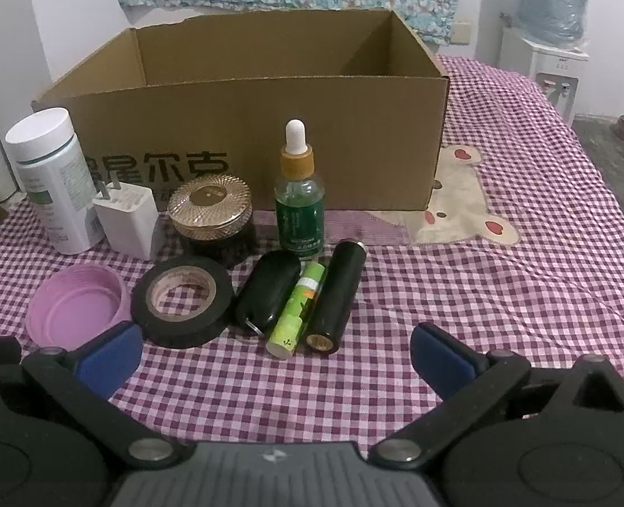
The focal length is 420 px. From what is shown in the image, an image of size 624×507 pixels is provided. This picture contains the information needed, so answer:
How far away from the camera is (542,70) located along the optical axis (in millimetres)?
1147

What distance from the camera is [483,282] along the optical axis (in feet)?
0.935

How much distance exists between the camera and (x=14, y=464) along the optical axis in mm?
44

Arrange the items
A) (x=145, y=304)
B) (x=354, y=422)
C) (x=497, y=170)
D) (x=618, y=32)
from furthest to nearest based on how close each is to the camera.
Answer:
(x=618, y=32) > (x=497, y=170) > (x=145, y=304) > (x=354, y=422)

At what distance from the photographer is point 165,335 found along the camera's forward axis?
0.872 ft

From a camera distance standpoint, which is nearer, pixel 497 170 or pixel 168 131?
pixel 168 131

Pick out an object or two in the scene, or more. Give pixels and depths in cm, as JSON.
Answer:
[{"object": "checked table", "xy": [524, 277], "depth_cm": 28.1}]

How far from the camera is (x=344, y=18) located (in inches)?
15.80

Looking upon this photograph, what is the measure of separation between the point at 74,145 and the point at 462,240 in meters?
0.302

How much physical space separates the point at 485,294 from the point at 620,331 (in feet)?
0.381

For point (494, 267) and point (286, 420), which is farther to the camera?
point (494, 267)

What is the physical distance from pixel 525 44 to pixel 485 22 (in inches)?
8.02

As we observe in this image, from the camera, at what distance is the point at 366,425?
234 mm

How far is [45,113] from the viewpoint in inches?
10.22

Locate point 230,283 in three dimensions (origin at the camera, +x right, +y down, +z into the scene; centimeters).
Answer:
(-5.7, 2.1, 29.3)

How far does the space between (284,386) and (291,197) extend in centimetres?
12.6

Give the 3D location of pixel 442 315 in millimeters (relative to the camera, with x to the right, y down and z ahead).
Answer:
(88, 42, 273)

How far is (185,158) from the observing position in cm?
31.5
